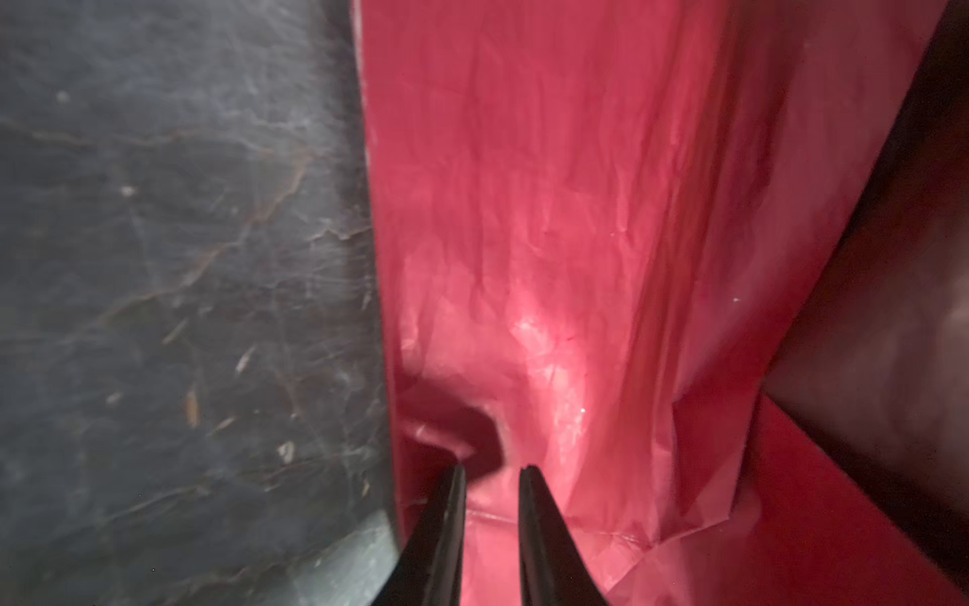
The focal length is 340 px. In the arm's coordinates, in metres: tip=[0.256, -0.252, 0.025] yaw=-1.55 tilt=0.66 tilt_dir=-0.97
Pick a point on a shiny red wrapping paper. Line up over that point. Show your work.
Shiny red wrapping paper: pixel (621, 156)
Going straight down, the gripper lands at: (462, 460)
Offset right in the image ≈ 0.045 m
Offset up in the image ≈ 0.088 m
Image right, in the arm's axes = (cos(yaw), sin(yaw)) = (cos(-1.55), sin(-1.55)) = (0.021, -1.000)
Image up, in the arm's axes = (-sin(yaw), cos(yaw)) = (1.000, 0.021)
Move = offset right · image right + offset up · image up = 0.045 · (0.021, -1.000) + 0.088 · (1.000, 0.021) = (0.089, -0.043) m
Target = tip + move = (0.256, -0.252) + (0.089, -0.043) = (0.345, -0.295) m
Distance to move = √(0.089² + (-0.043)²) = 0.099 m
Lined up already (within 0.02 m)? 0.099 ≥ 0.02, so no
